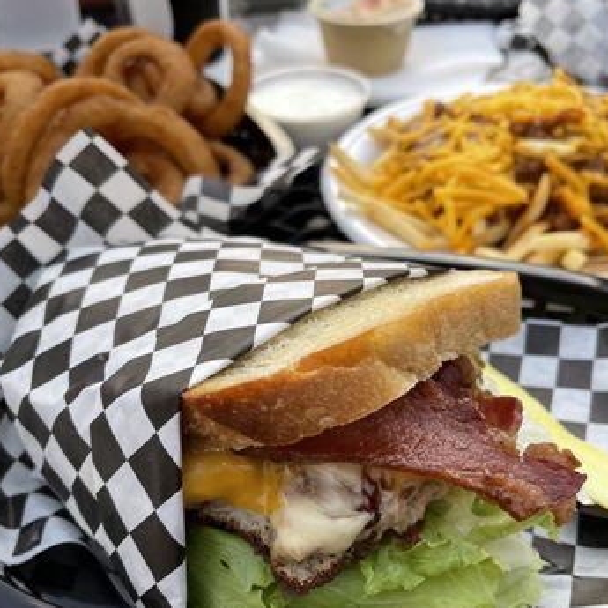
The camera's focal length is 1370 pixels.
1. What's the depth to the plastic condiment cup located at (312, 101)?
0.798 metres
2. How long do you think the plastic condiment cup located at (312, 101) is?
0.067 metres
3. From the camera's point of view, which is nearer: the basket of onion rings located at (62, 96) or the sourdough bread slice located at (351, 358)?
The sourdough bread slice
